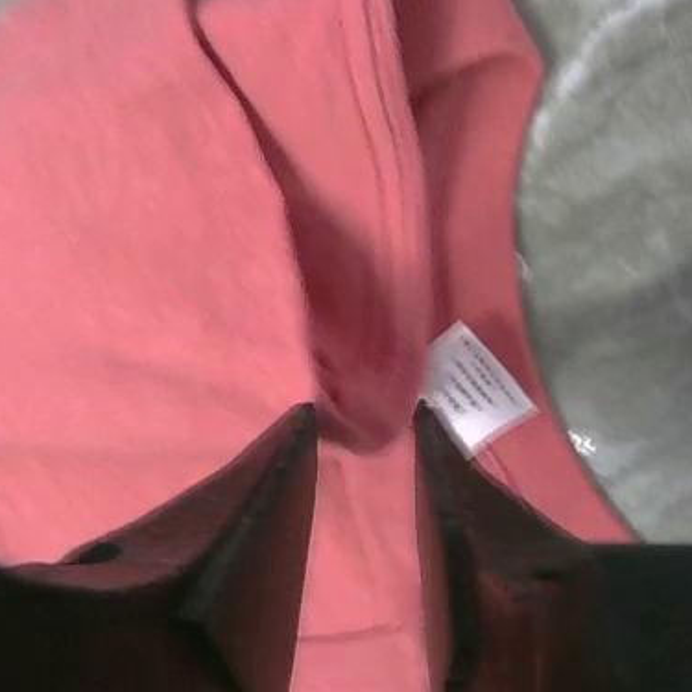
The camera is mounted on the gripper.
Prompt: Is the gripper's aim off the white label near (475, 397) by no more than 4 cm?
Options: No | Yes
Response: Yes

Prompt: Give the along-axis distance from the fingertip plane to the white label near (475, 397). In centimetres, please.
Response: 1.7 cm

